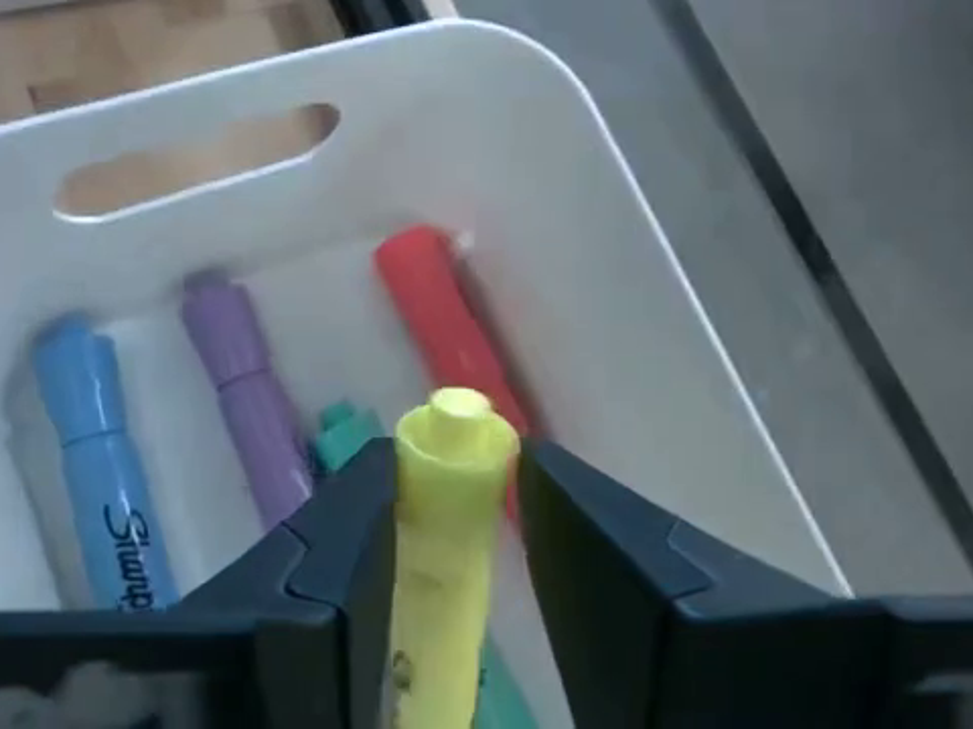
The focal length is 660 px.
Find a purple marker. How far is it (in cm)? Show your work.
Pixel: (217, 314)
Edges: (221, 405), (279, 382)
Apparent size = √((279 - 221)² + (405 - 382)²) = 62 px
True size ≈ 1.5 cm
Distance from the camera = focal length · true size / apparent size = 660 · 1.5 / 62 = 16.0 cm
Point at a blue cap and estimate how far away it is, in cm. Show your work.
Pixel: (73, 357)
Edges: (64, 318), (93, 434)
Apparent size = √((93 - 64)² + (434 - 318)²) = 120 px
True size ≈ 2.8 cm
Distance from the camera = focal length · true size / apparent size = 660 · 2.8 / 120 = 15.4 cm
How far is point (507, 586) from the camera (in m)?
0.176
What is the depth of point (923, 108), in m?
1.368
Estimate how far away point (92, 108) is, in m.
0.104
